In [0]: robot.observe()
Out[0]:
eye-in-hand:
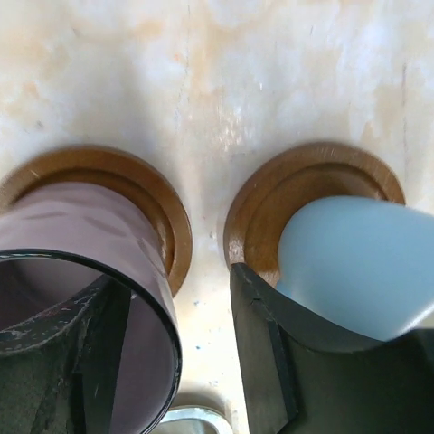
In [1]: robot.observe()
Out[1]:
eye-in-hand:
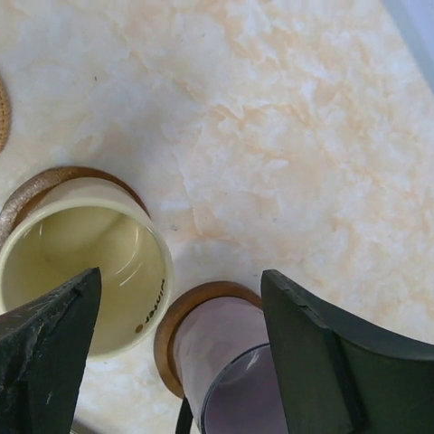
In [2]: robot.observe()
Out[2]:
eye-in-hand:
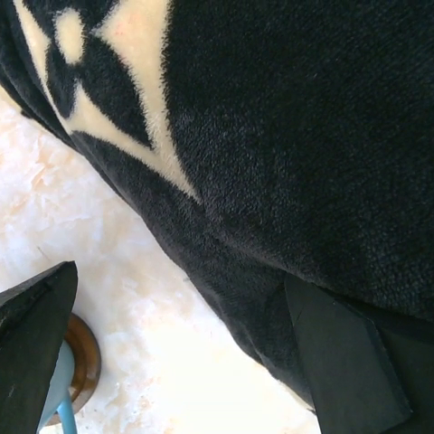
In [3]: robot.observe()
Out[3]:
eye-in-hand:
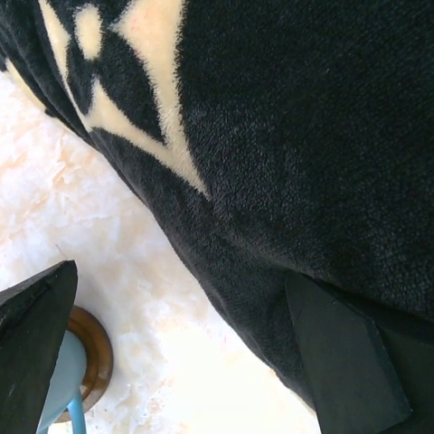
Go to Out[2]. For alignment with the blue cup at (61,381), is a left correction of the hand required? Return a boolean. true
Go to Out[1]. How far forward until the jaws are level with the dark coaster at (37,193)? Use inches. 3.4 in
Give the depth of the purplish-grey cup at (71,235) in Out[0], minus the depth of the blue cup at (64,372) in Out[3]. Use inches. -6.9 in
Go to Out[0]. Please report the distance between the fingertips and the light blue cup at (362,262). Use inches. 2.8 in
